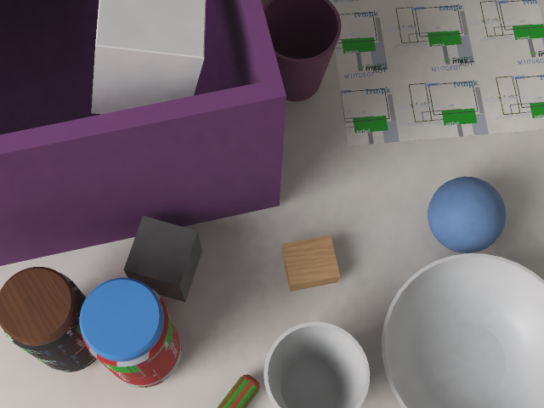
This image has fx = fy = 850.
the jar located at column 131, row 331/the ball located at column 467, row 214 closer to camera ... The jar.
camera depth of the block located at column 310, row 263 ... 73 cm.
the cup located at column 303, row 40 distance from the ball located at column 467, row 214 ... 23 cm.
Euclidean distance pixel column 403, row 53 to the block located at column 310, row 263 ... 24 cm.
